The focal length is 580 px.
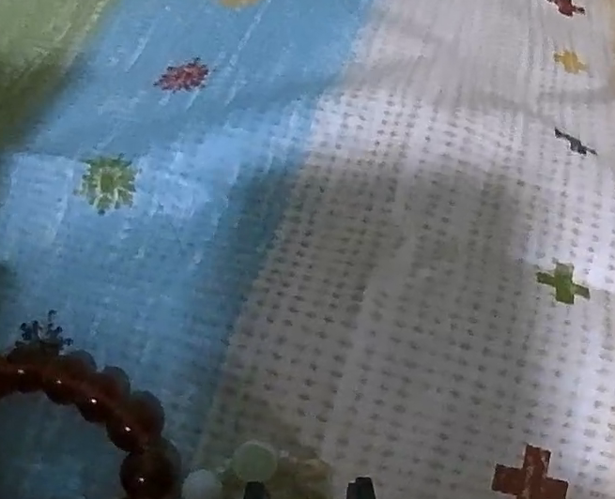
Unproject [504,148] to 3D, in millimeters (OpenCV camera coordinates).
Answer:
(64, -35, 183)

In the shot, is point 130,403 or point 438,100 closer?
point 130,403

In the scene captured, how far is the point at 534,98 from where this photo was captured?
0.200m

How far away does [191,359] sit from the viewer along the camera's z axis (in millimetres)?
149

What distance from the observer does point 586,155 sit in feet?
0.597

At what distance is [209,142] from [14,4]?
0.553 ft

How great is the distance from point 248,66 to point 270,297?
100 mm

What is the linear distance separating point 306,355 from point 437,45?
5.49 inches

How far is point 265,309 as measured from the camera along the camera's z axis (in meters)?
0.156

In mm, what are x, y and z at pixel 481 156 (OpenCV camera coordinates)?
(56, -32, 181)

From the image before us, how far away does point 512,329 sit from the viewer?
0.488ft

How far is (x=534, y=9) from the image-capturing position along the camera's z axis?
0.236m

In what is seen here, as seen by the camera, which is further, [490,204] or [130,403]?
[490,204]

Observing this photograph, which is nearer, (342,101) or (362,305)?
(362,305)

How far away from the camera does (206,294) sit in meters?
0.159

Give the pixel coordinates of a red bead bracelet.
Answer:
[46, 474]

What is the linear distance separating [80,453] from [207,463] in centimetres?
3.6

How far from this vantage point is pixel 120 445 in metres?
0.137
